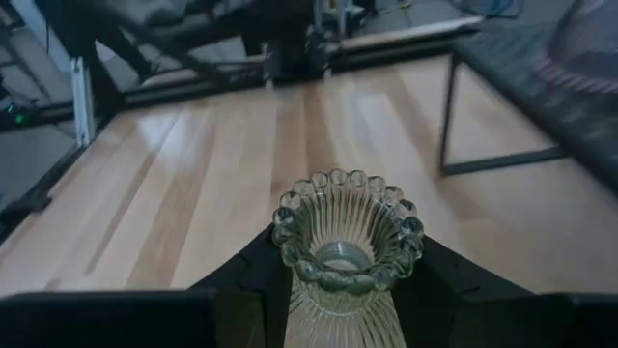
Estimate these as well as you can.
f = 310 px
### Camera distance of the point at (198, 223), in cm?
I'd estimate 33.3cm.

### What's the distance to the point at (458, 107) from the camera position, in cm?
41.7cm, roughly.

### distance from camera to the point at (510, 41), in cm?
The point at (510, 41) sits about 22.8cm away.

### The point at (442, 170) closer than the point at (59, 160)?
yes

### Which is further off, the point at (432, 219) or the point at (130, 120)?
The point at (130, 120) is further.

